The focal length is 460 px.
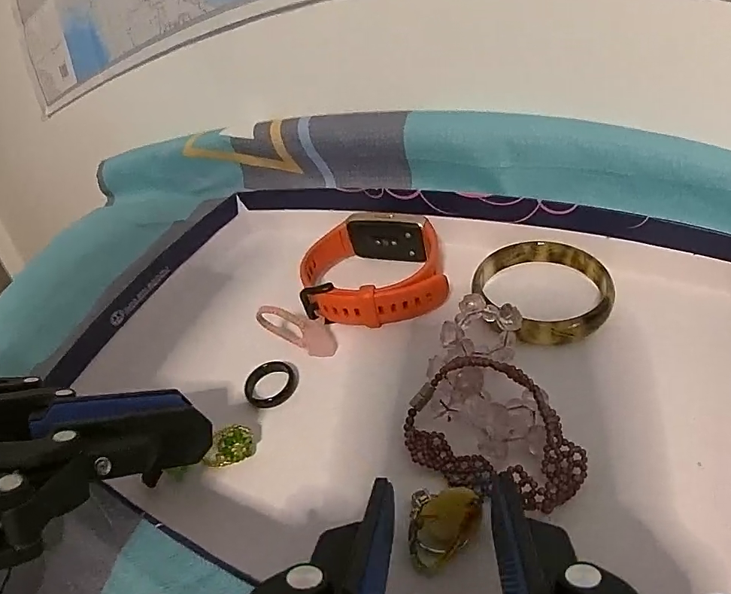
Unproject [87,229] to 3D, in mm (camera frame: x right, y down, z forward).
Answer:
(-305, -85, 436)

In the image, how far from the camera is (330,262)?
236 millimetres

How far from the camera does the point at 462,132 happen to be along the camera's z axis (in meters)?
0.28

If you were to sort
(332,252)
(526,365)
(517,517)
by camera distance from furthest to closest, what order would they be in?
(332,252) > (526,365) > (517,517)

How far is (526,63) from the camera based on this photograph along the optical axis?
0.25 m

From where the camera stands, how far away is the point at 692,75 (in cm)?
19.2

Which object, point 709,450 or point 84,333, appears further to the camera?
point 84,333

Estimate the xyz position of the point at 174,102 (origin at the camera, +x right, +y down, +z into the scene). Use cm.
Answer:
(-20.1, -20.5, 41.9)

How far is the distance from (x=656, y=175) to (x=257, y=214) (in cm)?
24.2

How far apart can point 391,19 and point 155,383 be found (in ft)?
0.86

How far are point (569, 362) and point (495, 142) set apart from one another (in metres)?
0.16

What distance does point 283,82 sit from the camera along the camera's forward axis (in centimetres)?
34.5

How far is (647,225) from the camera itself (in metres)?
0.18

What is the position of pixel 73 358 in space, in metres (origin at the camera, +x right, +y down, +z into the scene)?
(-0.150, 0.023, 0.199)

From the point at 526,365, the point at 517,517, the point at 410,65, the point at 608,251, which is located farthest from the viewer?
the point at 410,65

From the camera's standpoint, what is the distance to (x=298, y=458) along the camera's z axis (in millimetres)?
155

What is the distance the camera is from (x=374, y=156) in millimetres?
320

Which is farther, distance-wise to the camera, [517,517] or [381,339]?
[381,339]

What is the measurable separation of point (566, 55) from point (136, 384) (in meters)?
0.29

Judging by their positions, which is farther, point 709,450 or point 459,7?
point 459,7

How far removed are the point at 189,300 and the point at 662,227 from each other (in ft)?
0.79

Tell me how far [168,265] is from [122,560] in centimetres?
16.2

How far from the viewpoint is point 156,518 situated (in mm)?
148
